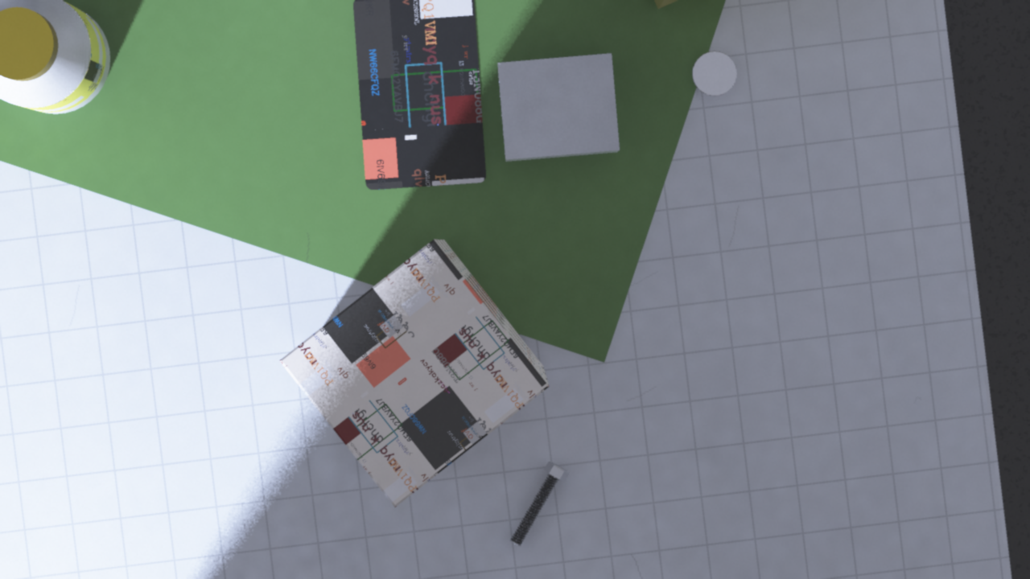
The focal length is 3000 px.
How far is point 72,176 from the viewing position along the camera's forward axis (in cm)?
133.9

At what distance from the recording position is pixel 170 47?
52.68 inches

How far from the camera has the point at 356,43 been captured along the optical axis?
133.7 centimetres

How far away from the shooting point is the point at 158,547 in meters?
1.343

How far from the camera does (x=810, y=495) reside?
134.3 cm

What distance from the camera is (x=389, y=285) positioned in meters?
1.148

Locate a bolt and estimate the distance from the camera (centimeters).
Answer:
(539, 501), 133.6 centimeters

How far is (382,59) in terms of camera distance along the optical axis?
1.337 metres

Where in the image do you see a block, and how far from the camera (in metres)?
(558, 107), 1.308 metres

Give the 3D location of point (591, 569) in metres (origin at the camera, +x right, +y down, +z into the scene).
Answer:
(0.034, 0.126, 1.343)

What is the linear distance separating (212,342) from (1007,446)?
0.765 m

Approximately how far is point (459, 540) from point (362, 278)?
12.5 cm

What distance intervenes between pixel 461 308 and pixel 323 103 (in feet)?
0.724

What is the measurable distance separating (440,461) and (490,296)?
20.2 centimetres

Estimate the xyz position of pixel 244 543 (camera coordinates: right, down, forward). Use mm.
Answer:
(-121, 114, 1343)

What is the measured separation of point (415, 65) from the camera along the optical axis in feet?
4.388
